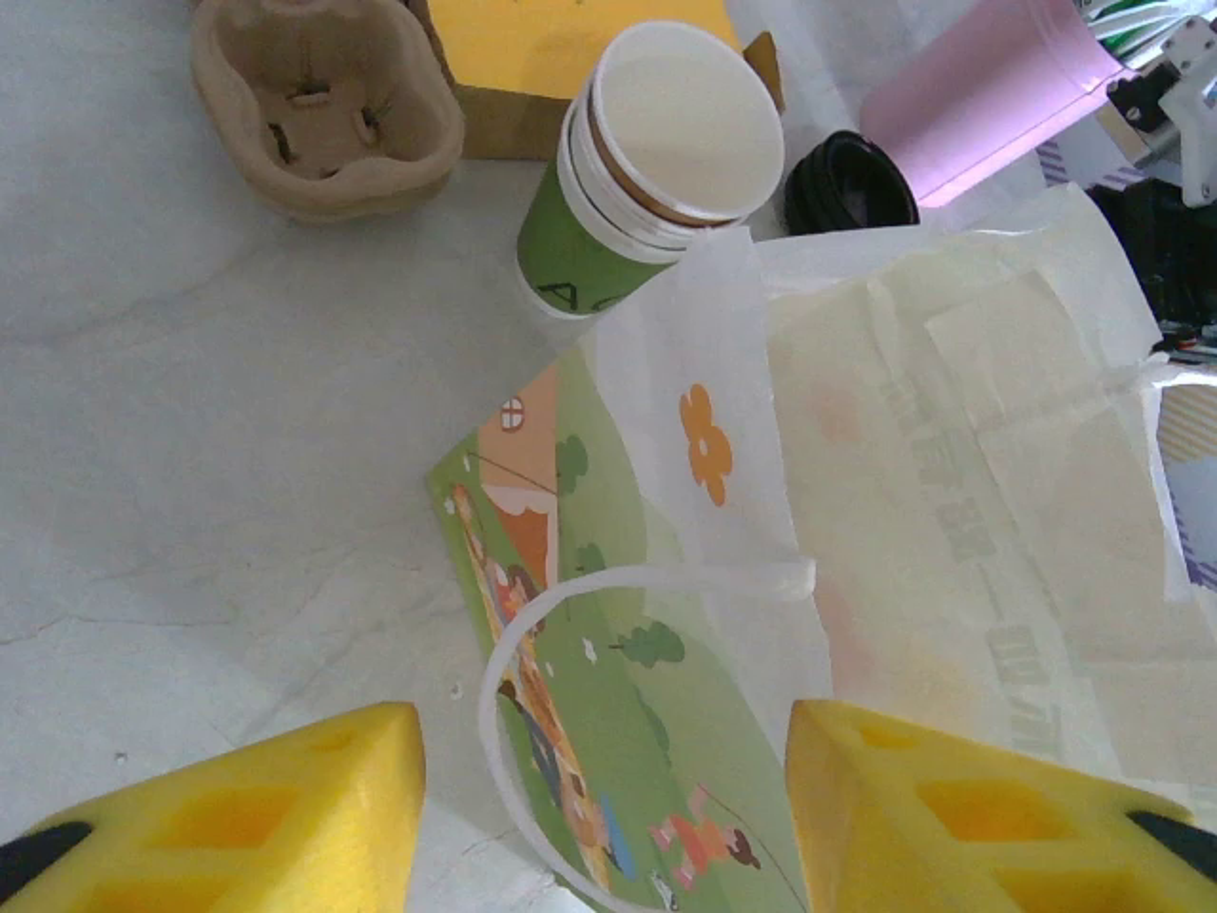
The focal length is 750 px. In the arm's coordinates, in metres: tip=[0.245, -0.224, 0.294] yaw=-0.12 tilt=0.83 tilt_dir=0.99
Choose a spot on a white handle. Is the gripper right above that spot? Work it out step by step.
White handle: at (624, 579)
Going straight down, the gripper lands at: (330, 689)
Error right in the image ≈ 0.049 m
Error up in the image ≈ 0.031 m
Image right, in the arm's axes = (cos(yaw), sin(yaw)) = (cos(-0.12), sin(-0.12)) = (0.993, -0.120)
Image up, in the arm's axes = (-sin(yaw), cos(yaw)) = (0.120, 0.993)
Move = error right × image right + error up × image up = 0.049 × (0.993, -0.120) + 0.031 × (0.120, 0.993) = (0.052, 0.025) m
New position = tip + move = (0.245, -0.224) + (0.052, 0.025) = (0.297, -0.199) m
Distance to move = √(0.052² + 0.025²) = 0.058 m
Lined up (within 0.02 m)? 0.058 ≥ 0.02, so no
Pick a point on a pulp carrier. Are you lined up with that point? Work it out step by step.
Pulp carrier: at (324, 96)
Going straight down, the gripper lands at: (330, 689)
Error right in the image ≈ -0.031 m
Error up in the image ≈ 0.282 m
Image right, in the arm's axes = (cos(yaw), sin(yaw)) = (cos(-0.12), sin(-0.12)) = (0.993, -0.120)
Image up, in the arm's axes = (-sin(yaw), cos(yaw)) = (0.120, 0.993)
Move = error right × image right + error up × image up = -0.031 × (0.993, -0.120) + 0.282 × (0.120, 0.993) = (0.003, 0.284) m
New position = tip + move = (0.245, -0.224) + (0.003, 0.284) = (0.248, 0.060) m
Distance to move = √(0.003² + 0.284²) = 0.284 m
Lined up (within 0.02 m)? 0.284 ≥ 0.02, so no
